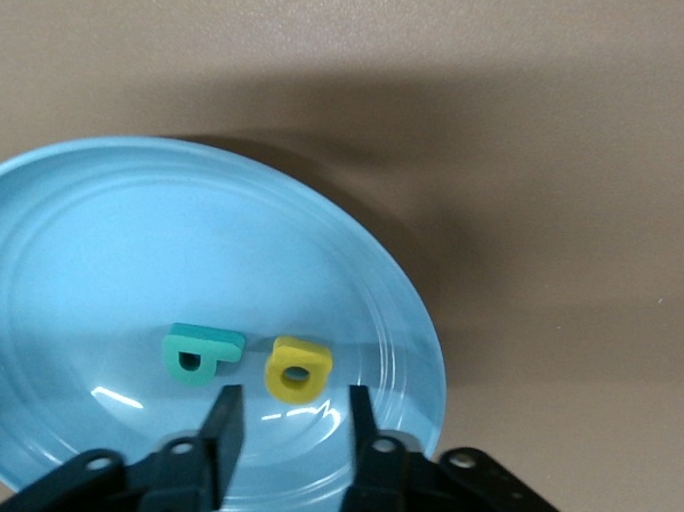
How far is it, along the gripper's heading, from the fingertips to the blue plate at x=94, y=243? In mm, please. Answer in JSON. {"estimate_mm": 6}
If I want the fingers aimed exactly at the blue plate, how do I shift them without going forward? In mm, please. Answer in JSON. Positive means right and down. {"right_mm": -75, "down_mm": -62}
